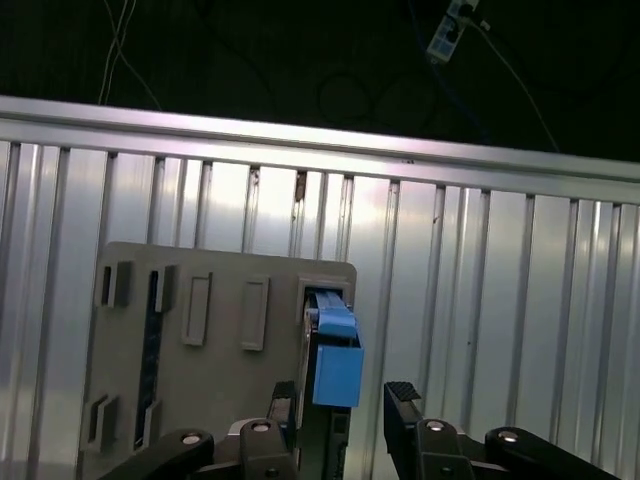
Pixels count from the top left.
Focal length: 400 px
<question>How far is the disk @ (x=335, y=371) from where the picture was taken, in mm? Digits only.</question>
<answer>175</answer>
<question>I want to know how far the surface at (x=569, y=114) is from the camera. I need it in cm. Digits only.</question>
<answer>120.2</answer>
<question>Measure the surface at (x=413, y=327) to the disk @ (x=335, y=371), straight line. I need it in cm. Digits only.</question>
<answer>18.1</answer>
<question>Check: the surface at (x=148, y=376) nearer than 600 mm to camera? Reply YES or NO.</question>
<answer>YES</answer>
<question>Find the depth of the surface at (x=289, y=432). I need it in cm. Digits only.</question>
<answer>12.5</answer>
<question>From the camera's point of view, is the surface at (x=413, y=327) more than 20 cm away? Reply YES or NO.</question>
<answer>YES</answer>
